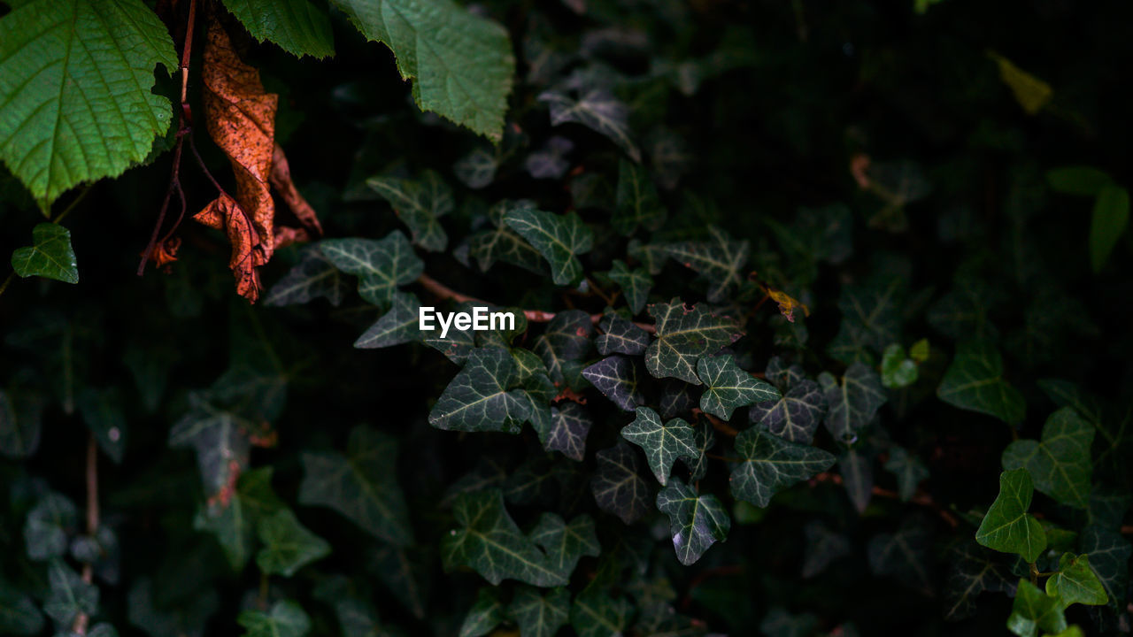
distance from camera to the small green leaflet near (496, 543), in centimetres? It's 36.2 centimetres away.
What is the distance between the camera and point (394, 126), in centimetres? Approximately 41.7 centimetres.
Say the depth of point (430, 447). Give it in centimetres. 42.7 centimetres or so.
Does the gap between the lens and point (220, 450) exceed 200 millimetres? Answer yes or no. yes
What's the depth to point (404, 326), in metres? Estimated at 0.348 metres.
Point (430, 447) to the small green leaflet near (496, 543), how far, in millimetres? About 84 millimetres, straight-line.
